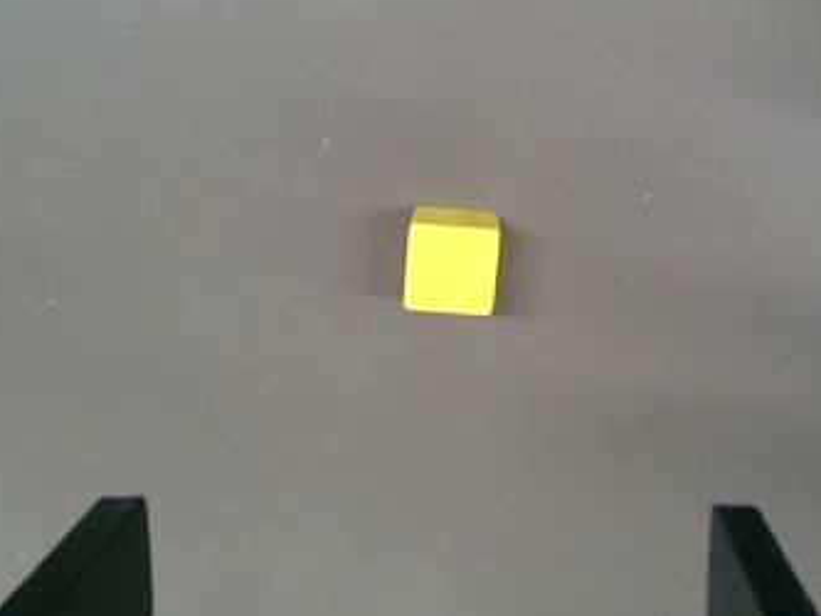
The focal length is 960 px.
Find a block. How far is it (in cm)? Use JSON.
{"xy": [449, 264], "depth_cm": 52.1}
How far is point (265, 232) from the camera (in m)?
0.57
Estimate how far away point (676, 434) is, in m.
0.59
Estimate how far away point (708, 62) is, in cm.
54.9
